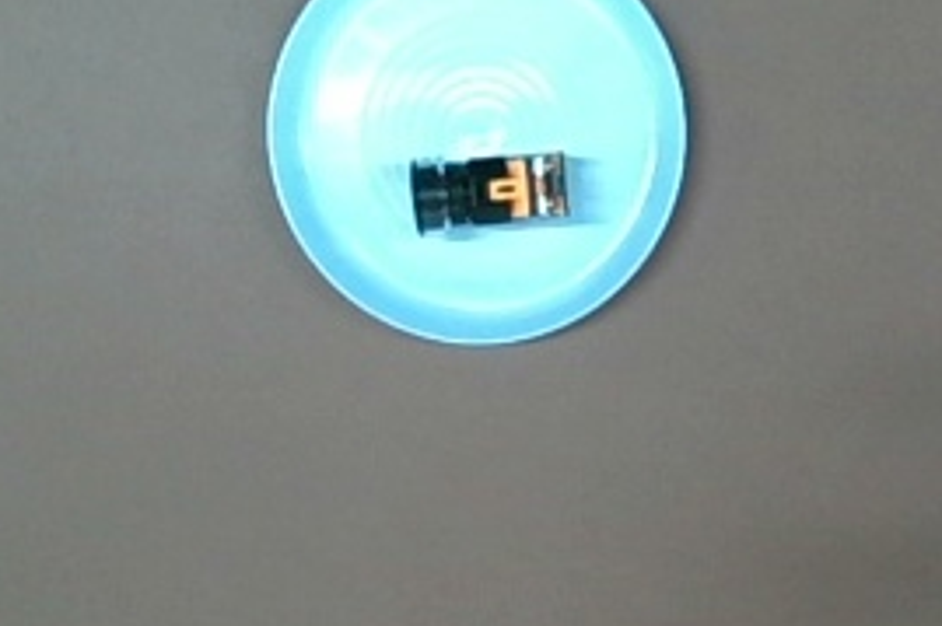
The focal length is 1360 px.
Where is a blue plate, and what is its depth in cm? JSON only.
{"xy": [467, 36], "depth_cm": 60.2}
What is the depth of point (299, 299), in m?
0.629
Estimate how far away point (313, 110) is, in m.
0.604
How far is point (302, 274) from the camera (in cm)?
62.7
